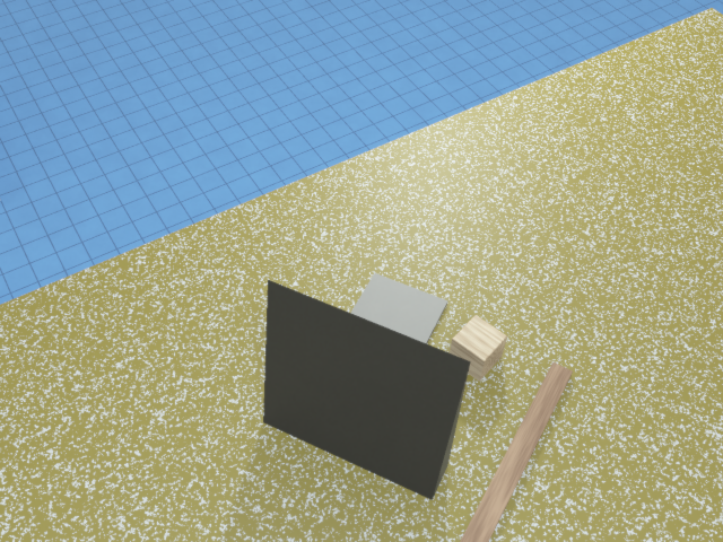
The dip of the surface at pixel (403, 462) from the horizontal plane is 78°.
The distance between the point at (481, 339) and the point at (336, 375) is 14.8 centimetres.
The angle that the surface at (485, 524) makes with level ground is 0°.
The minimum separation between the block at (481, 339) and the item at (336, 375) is 8.2 centimetres.
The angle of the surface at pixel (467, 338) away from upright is 90°.
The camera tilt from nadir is 38°.
